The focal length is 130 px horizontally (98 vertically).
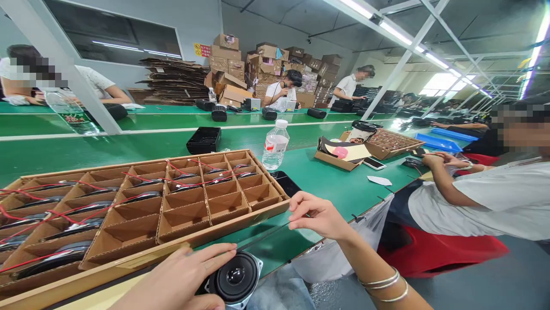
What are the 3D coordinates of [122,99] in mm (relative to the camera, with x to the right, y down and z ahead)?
(-1261, -612, 1112)

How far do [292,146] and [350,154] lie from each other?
10.47 inches

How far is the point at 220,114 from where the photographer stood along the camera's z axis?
2.984 ft

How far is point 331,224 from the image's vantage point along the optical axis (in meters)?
0.198

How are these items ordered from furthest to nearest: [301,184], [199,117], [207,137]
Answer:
[199,117], [207,137], [301,184]

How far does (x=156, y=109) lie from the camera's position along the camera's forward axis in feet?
3.473

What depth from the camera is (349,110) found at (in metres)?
1.965

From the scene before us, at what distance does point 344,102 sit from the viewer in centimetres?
190.2

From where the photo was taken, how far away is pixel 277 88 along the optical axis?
1.668 meters

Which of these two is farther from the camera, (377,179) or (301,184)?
(377,179)

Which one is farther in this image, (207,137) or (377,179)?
(207,137)

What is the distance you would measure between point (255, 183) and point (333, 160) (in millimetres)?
337

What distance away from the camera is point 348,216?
344mm

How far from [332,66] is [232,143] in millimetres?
5003

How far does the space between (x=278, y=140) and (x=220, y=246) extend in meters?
0.314

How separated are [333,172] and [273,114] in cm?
82.1

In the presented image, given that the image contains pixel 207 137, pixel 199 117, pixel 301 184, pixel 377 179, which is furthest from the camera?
pixel 199 117

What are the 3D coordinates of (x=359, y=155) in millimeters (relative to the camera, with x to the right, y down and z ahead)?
(356, 4, 559)

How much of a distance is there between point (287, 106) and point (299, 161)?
117.7 centimetres

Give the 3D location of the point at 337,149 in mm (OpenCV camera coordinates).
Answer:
(276, -32, 580)

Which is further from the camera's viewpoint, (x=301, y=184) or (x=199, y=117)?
(x=199, y=117)

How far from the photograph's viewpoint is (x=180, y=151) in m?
0.539

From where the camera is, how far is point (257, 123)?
1.399 metres
